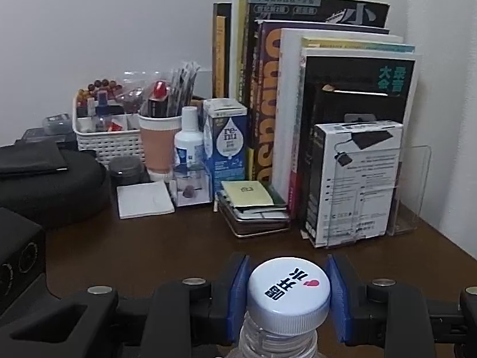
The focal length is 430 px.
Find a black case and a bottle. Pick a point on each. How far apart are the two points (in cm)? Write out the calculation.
Black case: pixel (57, 199), depth ≈ 50.7 cm
Bottle: pixel (189, 139), depth ≈ 62.5 cm
Difference across the image ≈ 17.7 cm
Depth difference = 62.5 − 50.7 = 11.8 cm
Distance = √(difference across the image² + depth difference²) = √(17.7² + 11.8²) = 21.3 cm
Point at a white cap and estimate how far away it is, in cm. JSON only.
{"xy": [289, 291], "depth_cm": 12.1}
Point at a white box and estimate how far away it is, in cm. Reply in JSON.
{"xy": [356, 157], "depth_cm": 48.9}
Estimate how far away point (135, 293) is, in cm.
42.3
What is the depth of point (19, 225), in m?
0.192
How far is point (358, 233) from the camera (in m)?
0.532
